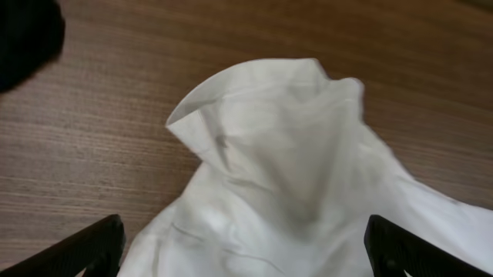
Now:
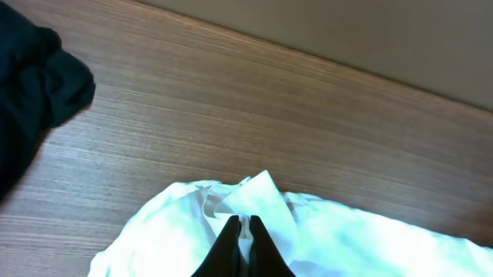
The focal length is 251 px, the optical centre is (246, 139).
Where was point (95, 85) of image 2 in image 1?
[65, 20]
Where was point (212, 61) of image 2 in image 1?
out of view
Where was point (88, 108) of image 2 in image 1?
[57, 61]
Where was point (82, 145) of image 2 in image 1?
[51, 121]
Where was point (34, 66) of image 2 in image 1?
out of view
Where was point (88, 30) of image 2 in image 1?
out of view
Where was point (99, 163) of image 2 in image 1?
[82, 148]
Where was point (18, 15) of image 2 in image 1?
out of view
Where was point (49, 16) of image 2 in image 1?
out of view
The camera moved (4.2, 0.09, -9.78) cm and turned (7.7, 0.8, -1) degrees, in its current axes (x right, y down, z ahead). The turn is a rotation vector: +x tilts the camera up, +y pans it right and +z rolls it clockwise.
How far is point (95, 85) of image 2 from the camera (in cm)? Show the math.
Match in image 1: (65, 20)
Lens distortion: small
Without the rotation = (65, 20) rotated by (-7.7, -0.8, 1) degrees = (71, 55)
Shift in y = 55 - 85 = -30 px
Pixels from centre = 55 - 139 = -84 px
Depth = (focal length * move down - pixels from centre * move ahead) / shift = (251 * 0.09 - (-84) * (-9.78)) / (-30) = (22.59 - 821.52) / (-30) = -798.93 / (-30) = 26.6 cm
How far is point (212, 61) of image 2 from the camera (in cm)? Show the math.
Match in image 1: out of view, so can't triangulate
Depth by eye ≈ 30.1 cm
